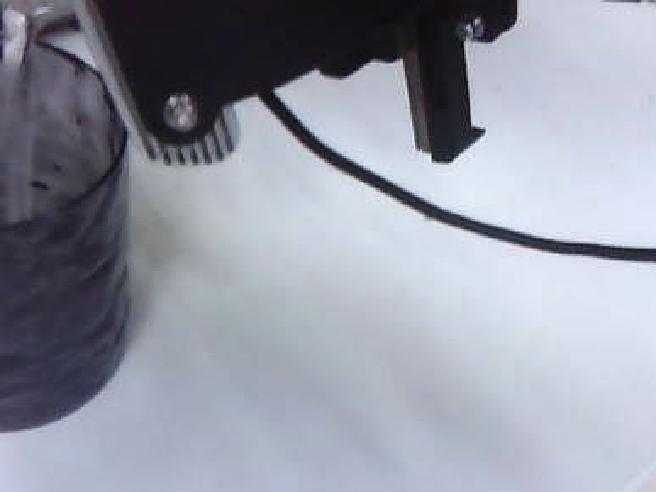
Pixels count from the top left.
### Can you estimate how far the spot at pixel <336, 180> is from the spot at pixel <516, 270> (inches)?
roughly 3.5 inches

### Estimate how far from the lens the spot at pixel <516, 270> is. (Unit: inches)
Close to 13.0 inches.

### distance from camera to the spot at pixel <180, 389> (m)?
About 0.265 metres from the camera.

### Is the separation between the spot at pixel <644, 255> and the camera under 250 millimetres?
No.

